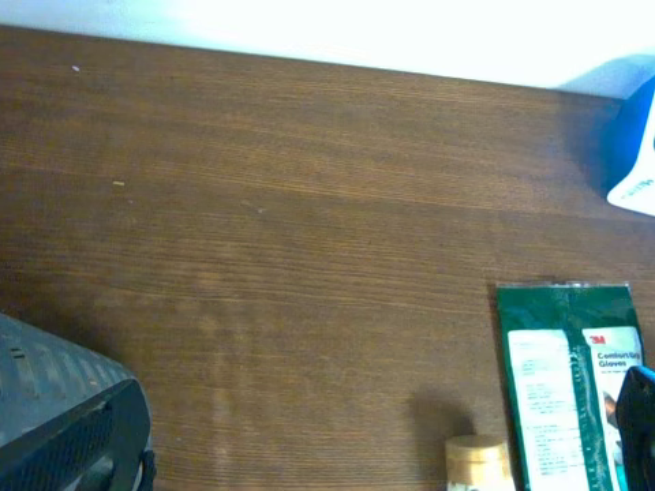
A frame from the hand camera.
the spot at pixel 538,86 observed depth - 0.469 meters
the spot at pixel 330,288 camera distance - 0.396 meters
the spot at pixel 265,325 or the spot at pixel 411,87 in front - the spot at pixel 265,325
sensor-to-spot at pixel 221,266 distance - 0.399 meters
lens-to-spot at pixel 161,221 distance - 0.409 meters
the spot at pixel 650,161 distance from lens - 0.375 meters
